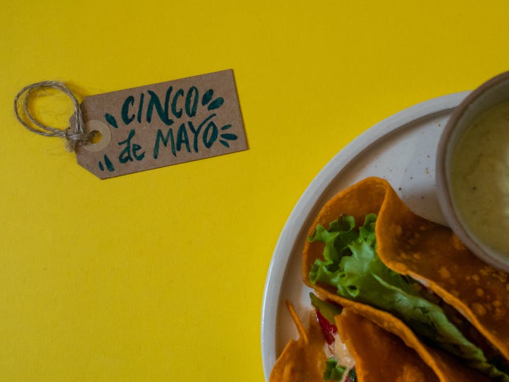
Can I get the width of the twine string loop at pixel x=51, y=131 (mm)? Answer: 27 millimetres.
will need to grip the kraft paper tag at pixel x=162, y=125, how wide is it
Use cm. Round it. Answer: 4 centimetres.
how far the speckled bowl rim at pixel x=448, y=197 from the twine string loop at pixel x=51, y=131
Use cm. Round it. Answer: 21 centimetres.
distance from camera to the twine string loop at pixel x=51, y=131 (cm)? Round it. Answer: 34 centimetres.
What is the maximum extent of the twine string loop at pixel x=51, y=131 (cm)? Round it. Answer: 4 centimetres.
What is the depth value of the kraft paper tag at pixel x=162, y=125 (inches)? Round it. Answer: 13 inches.
